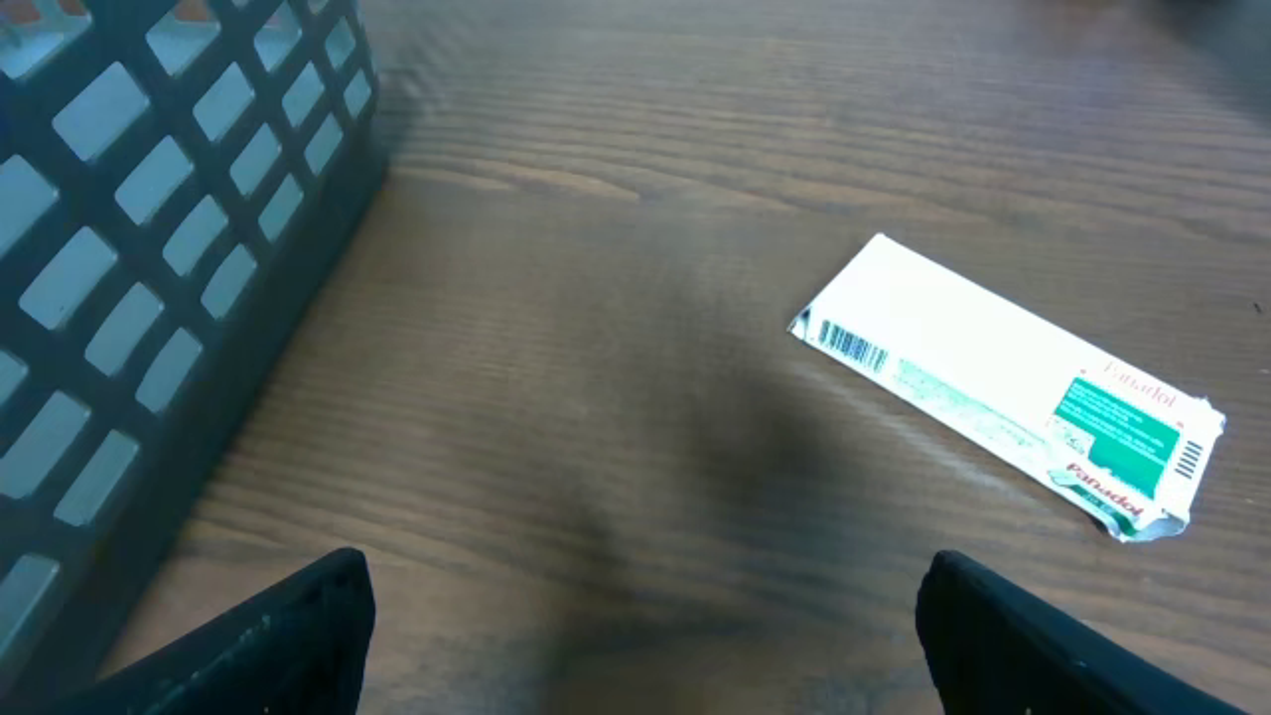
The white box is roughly 5.0 centimeters across.
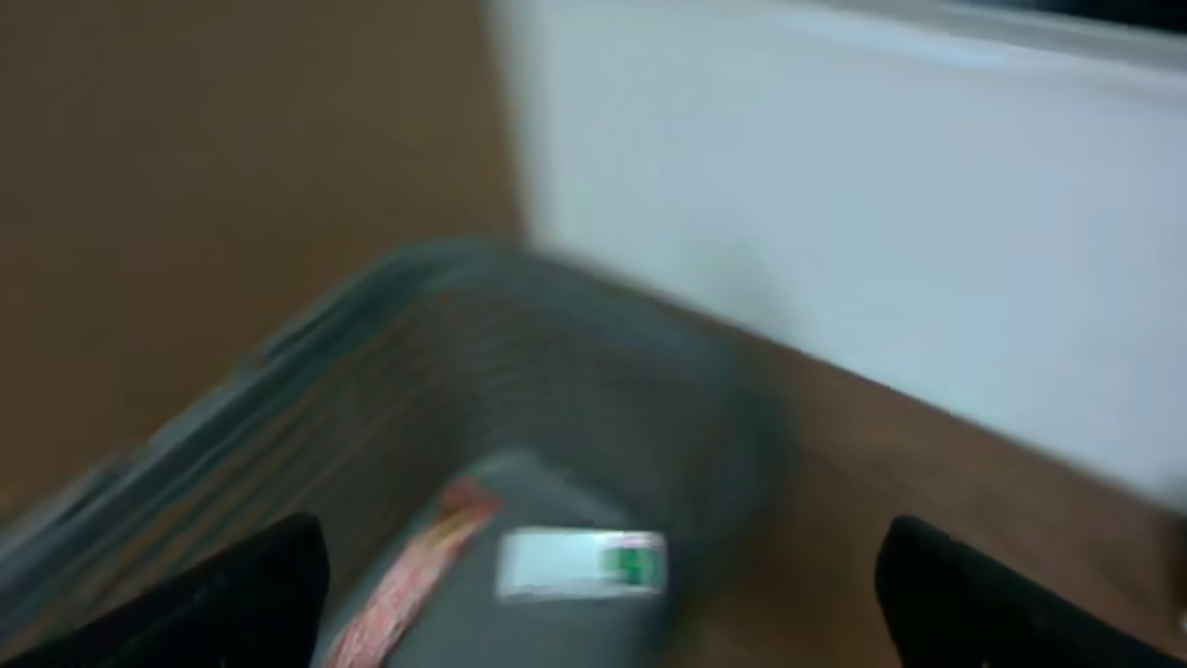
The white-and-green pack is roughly 5.8 centimeters across.
